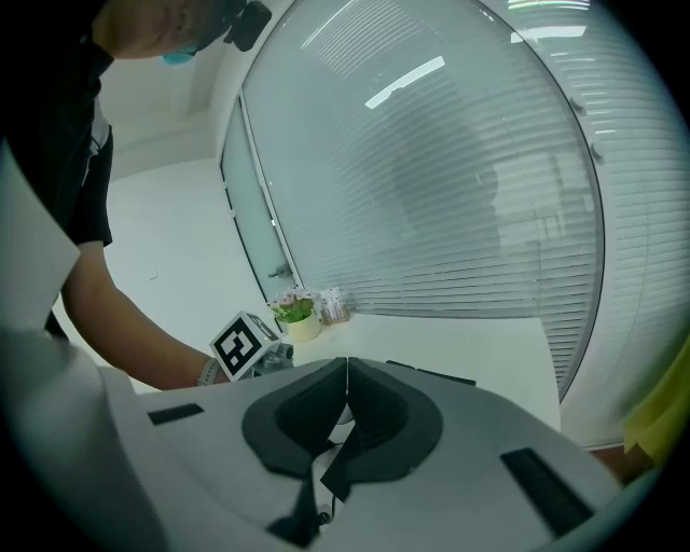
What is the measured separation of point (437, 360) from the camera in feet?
0.895

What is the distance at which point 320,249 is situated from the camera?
0.643m

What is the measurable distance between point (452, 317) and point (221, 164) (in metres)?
2.144

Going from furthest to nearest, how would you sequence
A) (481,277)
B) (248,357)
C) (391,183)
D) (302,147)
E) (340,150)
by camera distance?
(302,147) → (340,150) → (391,183) → (481,277) → (248,357)

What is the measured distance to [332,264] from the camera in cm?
62.6

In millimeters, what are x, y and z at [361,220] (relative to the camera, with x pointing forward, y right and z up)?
(465, 46, 160)

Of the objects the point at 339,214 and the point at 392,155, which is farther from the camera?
the point at 339,214

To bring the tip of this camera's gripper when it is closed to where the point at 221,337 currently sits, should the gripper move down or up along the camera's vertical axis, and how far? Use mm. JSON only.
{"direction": "down", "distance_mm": 32}

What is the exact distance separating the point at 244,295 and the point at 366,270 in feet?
4.481

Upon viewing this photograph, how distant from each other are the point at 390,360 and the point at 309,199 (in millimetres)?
580

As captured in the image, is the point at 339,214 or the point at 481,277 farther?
the point at 339,214

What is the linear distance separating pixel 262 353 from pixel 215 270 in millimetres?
1530

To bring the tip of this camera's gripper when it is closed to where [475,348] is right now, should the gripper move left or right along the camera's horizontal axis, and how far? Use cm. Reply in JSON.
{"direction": "right", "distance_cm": 25.9}

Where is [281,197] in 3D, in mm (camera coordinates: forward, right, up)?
(694, -301, 361)

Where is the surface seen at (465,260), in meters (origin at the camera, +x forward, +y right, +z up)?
(0.316, 0.266, 0.032)

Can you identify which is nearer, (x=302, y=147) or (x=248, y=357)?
(x=248, y=357)

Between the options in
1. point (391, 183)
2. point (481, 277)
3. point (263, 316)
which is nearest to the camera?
point (481, 277)

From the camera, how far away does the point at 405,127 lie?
0.925 feet

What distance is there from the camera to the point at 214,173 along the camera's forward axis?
4.016 feet

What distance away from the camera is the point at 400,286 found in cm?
45.9

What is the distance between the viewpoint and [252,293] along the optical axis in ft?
4.753

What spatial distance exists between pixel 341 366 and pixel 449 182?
37.9 cm

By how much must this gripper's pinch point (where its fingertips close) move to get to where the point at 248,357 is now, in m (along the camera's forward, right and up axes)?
(0.062, -0.112, -0.047)

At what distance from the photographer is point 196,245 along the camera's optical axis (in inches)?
45.03

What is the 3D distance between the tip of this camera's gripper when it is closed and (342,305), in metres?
0.486

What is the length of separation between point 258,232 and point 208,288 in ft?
2.529

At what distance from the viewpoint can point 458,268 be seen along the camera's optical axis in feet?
1.090
